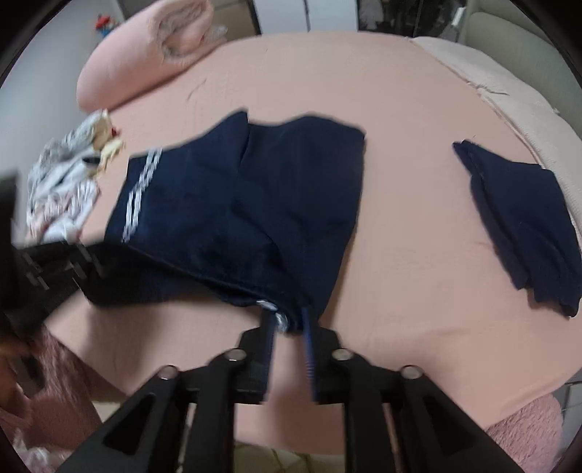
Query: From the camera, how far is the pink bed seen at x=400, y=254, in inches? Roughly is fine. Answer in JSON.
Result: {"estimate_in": 6}
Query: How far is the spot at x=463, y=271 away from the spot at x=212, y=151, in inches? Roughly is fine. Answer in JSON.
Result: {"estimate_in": 11}
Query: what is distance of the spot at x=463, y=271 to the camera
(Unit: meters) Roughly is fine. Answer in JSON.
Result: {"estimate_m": 0.15}
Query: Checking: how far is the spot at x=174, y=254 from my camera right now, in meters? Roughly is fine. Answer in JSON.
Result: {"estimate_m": 0.17}
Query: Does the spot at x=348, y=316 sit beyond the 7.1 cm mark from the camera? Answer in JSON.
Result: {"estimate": true}
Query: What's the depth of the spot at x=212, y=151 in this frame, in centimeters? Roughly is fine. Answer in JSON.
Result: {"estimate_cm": 23}
